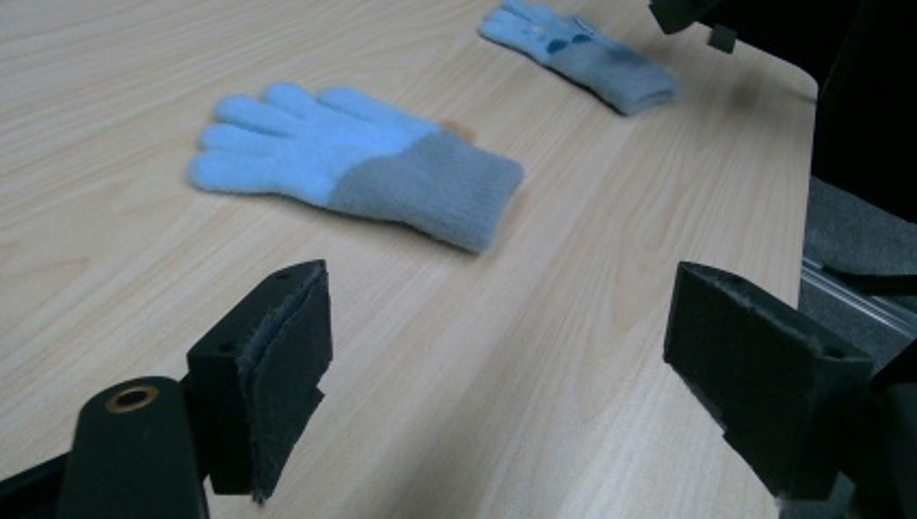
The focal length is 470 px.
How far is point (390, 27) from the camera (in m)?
0.29
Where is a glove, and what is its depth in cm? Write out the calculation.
Position in the image: (325, 148)
Edges: (215, 124), (510, 192)
Span in pixels = sqrt((510 - 215)^2 + (192 - 124)^2) = 303 px
True span: about 12.9 cm
Distance from the camera = focal length * true span / span in pixels = 470 * 12.9 / 303 = 20.0 cm
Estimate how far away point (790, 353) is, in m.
0.07
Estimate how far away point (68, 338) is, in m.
0.14
